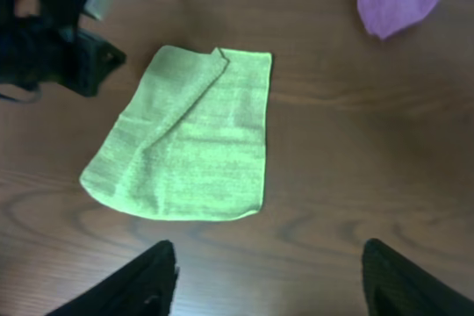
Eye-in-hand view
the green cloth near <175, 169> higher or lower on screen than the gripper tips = higher
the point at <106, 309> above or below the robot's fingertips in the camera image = below
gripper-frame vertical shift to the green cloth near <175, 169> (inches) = down: 5.4
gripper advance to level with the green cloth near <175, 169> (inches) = 13.2
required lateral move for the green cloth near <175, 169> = left
